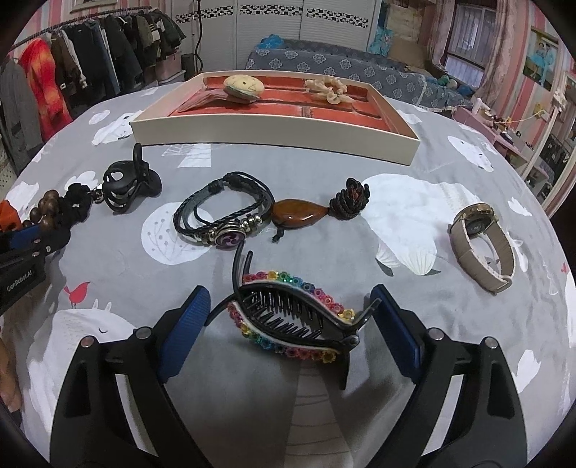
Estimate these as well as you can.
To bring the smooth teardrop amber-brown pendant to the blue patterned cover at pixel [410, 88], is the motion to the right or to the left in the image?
Right.
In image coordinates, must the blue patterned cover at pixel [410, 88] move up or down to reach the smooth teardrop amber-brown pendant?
Down.
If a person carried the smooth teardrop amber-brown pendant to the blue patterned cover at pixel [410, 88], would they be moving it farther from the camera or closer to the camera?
Farther.
